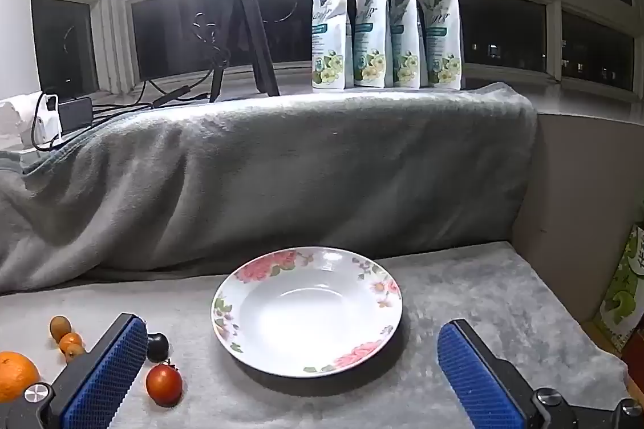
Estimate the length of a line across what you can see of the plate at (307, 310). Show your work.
Real size: about 17.8 cm
Edge pixels: (210, 312), (402, 312)
Apparent size = 402 - 210 = 192 px
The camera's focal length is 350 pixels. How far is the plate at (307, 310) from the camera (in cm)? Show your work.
Depth = focal length * real size / apparent size = 350 * 17.8 / 192 = 32.4 cm
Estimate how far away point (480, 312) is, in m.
0.319
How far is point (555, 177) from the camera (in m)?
0.399
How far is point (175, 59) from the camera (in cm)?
106.2
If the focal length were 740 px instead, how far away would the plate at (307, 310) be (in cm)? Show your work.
Depth = focal length * real size / apparent size = 740 * 17.8 / 192 = 68.6 cm
